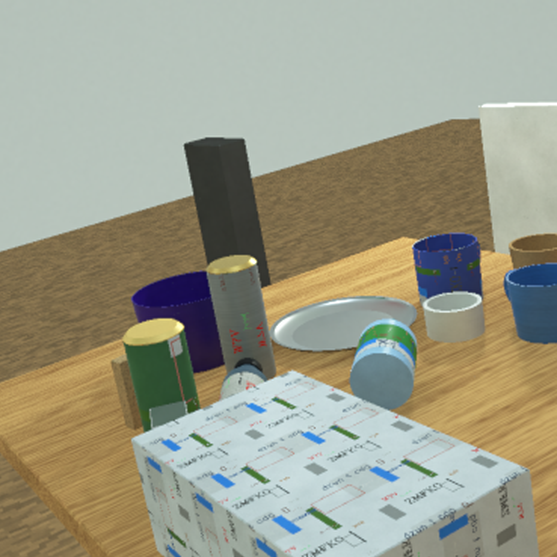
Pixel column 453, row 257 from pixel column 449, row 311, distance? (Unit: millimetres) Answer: About 104 mm.
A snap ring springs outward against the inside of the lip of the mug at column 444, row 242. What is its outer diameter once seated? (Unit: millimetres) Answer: About 73 mm.
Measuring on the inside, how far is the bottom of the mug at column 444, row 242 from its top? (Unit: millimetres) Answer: About 70 mm.
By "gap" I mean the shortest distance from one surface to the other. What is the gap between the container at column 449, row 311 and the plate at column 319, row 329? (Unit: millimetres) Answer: About 14 mm.
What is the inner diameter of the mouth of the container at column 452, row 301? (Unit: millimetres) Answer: About 54 mm.
